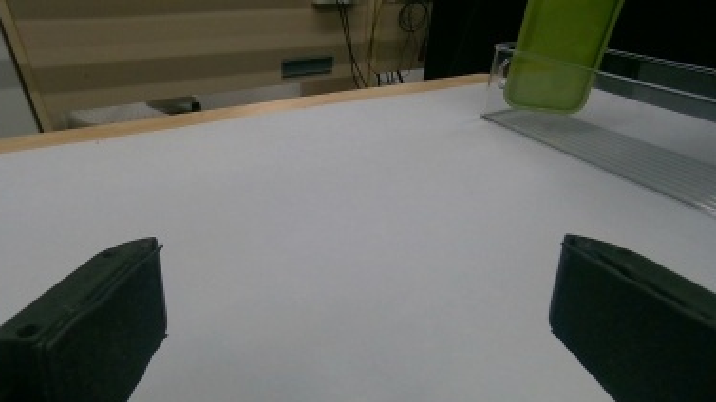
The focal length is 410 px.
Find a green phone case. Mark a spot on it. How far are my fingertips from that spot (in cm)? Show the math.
Where the fingertips would meet: pixel (349, 254), depth ≈ 11.4 cm
Green phone case: pixel (566, 29), depth ≈ 39.1 cm
Ahead = object depth − fingertip depth = 39.1 − 11.4 = 27.7 cm
Right of the fingertips ≈ 23.2 cm
Down from the fingertips ≈ -19.8 cm
Total distance = √(ahead² + right² + down²) = √(27.7² + 23.2² + (-19.8)²) = 41.2 cm
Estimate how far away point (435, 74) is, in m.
1.49
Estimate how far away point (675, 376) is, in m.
0.07
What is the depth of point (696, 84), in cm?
32.0
